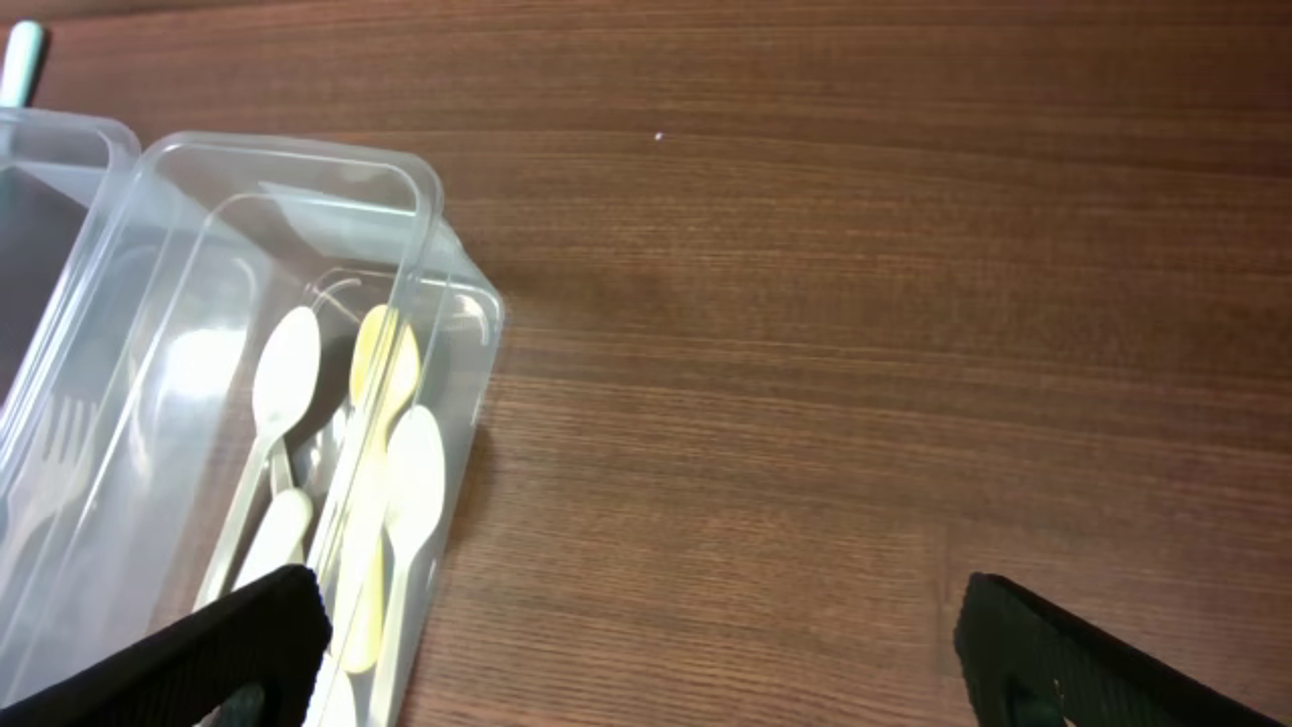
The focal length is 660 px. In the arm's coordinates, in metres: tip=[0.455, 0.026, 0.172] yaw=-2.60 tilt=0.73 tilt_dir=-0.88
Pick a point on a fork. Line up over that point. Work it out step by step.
Fork: at (47, 487)
Where the gripper would land: (701, 575)
Error right in the picture ~ -0.247 m
Error up in the picture ~ 0.031 m
Picture right, in the arm's axes = (cos(yaw), sin(yaw)) = (cos(-2.60), sin(-2.60)) = (-0.857, -0.516)
Picture up, in the arm's axes = (-sin(yaw), cos(yaw)) = (0.516, -0.857)
Move = error right * picture right + error up * picture up = -0.247 * (-0.857, -0.516) + 0.031 * (0.516, -0.857) = (0.228, 0.101) m
Target = tip + move = (0.455, 0.026) + (0.228, 0.101) = (0.683, 0.127) m
Distance to move = sqrt(0.228**2 + 0.101**2) = 0.249 m
Lined up to begin with (within 0.02 m)? 0.249 >= 0.02, so no
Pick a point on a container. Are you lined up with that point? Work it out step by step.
Container: at (267, 225)
Where the gripper would land: (701, 575)
Error right in the picture ~ -0.192 m
Error up in the picture ~ 0.150 m
Picture right, in the arm's axes = (cos(yaw), sin(yaw)) = (cos(-2.60), sin(-2.60)) = (-0.857, -0.516)
Picture up, in the arm's axes = (-sin(yaw), cos(yaw)) = (0.516, -0.857)
Move = error right * picture right + error up * picture up = -0.192 * (-0.857, -0.516) + 0.150 * (0.516, -0.857) = (0.242, -0.029) m
Target = tip + move = (0.455, 0.026) + (0.242, -0.029) = (0.697, -0.003) m
Distance to move = sqrt(0.242**2 + (-0.029)**2) = 0.244 m
Lined up (within 0.02 m)? 0.244 >= 0.02, so no
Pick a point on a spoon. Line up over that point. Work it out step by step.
Spoon: at (289, 356)
Where the gripper would land: (701, 575)
Error right in the picture ~ -0.189 m
Error up in the picture ~ 0.096 m
Picture right, in the arm's axes = (cos(yaw), sin(yaw)) = (cos(-2.60), sin(-2.60)) = (-0.857, -0.516)
Picture up, in the arm's axes = (-sin(yaw), cos(yaw)) = (0.516, -0.857)
Move = error right * picture right + error up * picture up = -0.189 * (-0.857, -0.516) + 0.096 * (0.516, -0.857) = (0.212, 0.015) m
Target = tip + move = (0.455, 0.026) + (0.212, 0.015) = (0.667, 0.041) m
Distance to move = sqrt(0.212**2 + 0.015**2) = 0.213 m
Lined up to begin with (within 0.02 m)? 0.213 >= 0.02, so no
